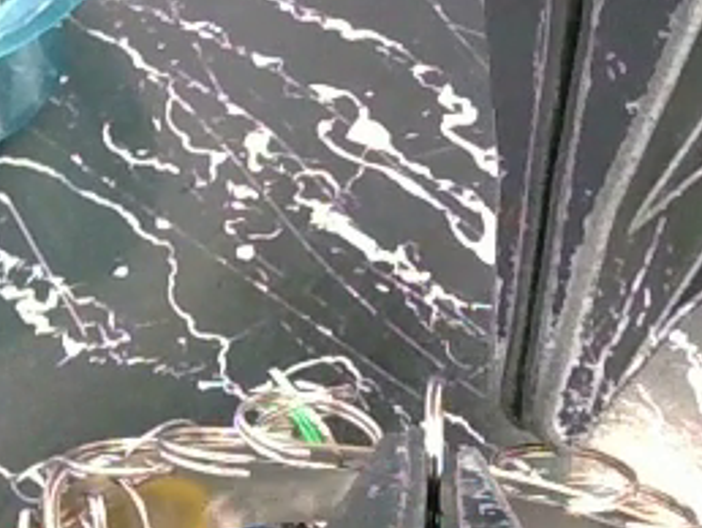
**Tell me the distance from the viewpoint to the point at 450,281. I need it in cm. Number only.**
42.9

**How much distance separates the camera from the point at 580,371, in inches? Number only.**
6.0

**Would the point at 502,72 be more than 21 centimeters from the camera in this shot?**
no

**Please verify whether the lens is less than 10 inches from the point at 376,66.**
no

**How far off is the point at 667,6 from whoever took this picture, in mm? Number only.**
127

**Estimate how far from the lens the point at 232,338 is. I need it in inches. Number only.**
16.3

